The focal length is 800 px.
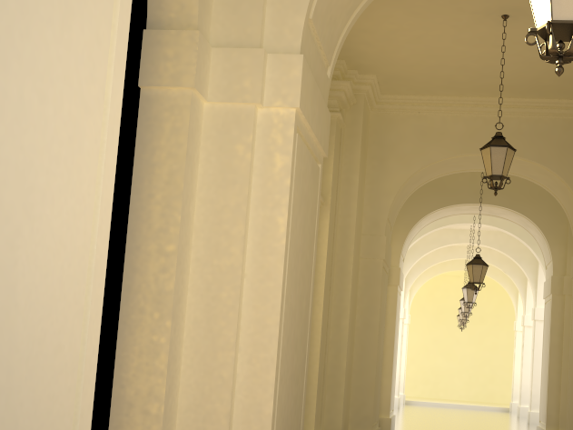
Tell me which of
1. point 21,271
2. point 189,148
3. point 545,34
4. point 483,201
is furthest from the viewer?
point 483,201

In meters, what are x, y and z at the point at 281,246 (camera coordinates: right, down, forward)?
(-0.04, 0.25, 6.10)

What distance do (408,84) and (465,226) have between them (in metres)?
13.8

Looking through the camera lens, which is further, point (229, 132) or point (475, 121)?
point (475, 121)

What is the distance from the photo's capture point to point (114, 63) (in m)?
3.06

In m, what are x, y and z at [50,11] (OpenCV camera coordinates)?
(-0.72, -0.62, 2.60)

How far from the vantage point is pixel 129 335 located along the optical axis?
228 inches

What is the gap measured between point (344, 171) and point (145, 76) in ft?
26.5

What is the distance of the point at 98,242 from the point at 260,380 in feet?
10.6

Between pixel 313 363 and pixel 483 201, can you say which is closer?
pixel 313 363

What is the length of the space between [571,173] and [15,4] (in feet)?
42.9

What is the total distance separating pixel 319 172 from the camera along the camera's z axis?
24.4 ft

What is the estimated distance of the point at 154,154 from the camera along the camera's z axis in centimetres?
601

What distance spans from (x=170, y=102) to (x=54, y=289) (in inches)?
141

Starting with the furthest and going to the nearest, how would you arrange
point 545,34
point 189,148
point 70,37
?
point 189,148 > point 545,34 > point 70,37

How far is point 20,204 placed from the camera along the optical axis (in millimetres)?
2436

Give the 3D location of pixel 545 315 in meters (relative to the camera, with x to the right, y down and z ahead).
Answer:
(6.37, 2.46, 19.03)

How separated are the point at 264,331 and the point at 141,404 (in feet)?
3.42

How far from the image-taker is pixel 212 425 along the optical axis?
584cm

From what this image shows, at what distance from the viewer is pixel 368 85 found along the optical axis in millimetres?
13973

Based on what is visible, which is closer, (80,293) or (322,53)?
(80,293)

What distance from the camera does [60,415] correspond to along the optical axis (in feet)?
8.82

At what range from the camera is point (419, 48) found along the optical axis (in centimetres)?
1261
